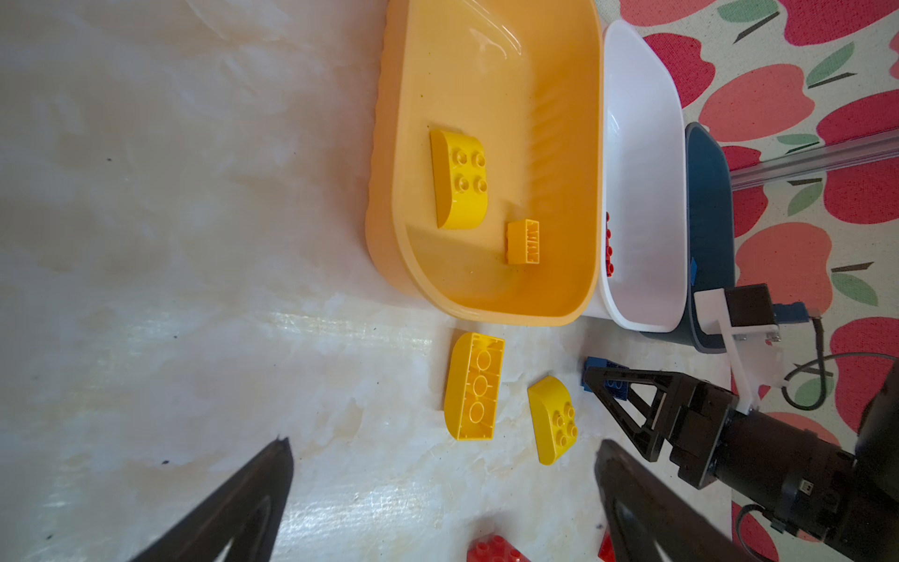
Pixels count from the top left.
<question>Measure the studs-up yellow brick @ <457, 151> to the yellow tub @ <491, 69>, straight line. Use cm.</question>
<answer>10 cm</answer>
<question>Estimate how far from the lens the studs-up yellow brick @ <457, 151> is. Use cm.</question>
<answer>I'd estimate 21 cm.</answer>
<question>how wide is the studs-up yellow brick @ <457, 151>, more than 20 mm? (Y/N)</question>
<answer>Y</answer>
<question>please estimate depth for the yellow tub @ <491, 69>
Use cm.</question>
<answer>Its depth is about 26 cm.</answer>
